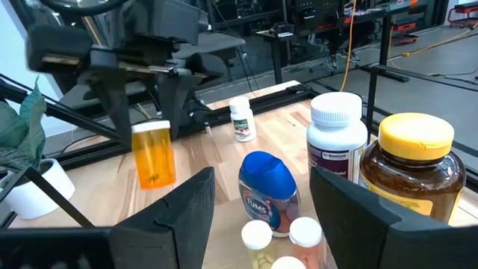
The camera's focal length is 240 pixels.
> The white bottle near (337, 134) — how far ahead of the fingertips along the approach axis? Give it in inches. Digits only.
5.2
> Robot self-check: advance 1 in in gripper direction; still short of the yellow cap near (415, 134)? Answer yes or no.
Yes.
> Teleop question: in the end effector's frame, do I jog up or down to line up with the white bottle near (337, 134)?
down
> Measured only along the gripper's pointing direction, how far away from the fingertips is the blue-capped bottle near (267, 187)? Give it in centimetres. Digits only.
10.4
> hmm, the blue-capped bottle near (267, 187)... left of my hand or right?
right
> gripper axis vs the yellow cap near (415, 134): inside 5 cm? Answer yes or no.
No.
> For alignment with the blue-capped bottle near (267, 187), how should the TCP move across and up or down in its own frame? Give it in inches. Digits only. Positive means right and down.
(0.5, 2.8)
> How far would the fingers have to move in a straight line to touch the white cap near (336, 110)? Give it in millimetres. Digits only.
155
